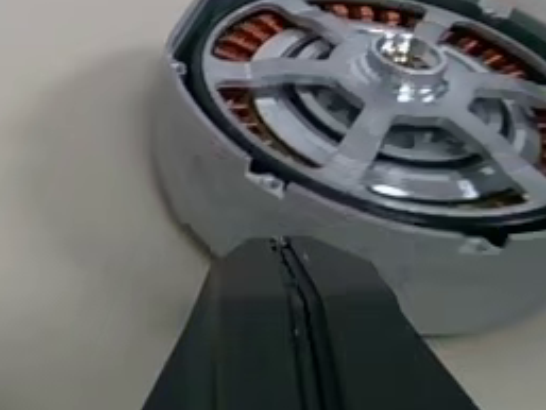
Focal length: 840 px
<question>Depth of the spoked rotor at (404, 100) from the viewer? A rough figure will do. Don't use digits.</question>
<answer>seven inches</answer>
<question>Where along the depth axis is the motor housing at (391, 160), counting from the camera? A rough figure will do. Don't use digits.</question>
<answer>six inches</answer>
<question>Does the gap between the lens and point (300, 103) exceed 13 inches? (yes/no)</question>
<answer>no</answer>
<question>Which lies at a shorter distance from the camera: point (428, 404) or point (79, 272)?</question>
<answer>point (428, 404)</answer>
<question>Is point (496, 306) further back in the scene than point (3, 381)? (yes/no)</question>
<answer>yes</answer>
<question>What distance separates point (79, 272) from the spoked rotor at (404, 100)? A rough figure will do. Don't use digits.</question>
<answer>three inches</answer>
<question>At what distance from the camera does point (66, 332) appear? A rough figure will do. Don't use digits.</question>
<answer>six inches</answer>
